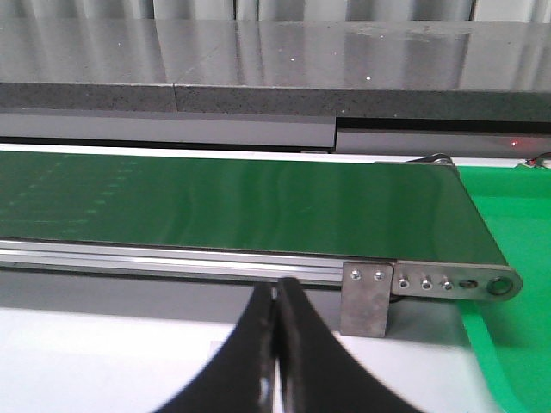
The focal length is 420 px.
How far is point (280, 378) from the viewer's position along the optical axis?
0.330ft

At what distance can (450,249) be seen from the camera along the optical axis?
0.962 feet

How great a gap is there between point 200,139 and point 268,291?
21.62 inches

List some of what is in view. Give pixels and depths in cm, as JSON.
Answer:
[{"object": "belt", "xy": [216, 206], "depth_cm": 35.2}, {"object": "metal bracket", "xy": [366, 296], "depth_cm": 29.7}, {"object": "green bin", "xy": [509, 343], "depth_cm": 30.4}]

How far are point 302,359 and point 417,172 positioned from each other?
1.143 ft

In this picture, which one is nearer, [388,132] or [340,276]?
[340,276]

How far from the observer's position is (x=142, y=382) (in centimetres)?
28.8

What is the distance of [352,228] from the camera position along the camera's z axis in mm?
319

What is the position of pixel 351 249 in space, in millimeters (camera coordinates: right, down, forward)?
(51, 37, 296)

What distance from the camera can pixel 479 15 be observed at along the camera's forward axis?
104.3 cm

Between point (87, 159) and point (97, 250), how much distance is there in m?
0.16

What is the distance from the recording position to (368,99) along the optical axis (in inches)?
21.80

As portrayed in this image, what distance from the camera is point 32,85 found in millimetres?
604

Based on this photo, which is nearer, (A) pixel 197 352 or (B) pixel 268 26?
(A) pixel 197 352

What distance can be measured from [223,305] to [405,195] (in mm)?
179

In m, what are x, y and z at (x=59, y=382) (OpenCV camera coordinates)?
(-0.149, 0.126, 0.289)

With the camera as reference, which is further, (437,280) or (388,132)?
(388,132)

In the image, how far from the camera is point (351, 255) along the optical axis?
291 mm
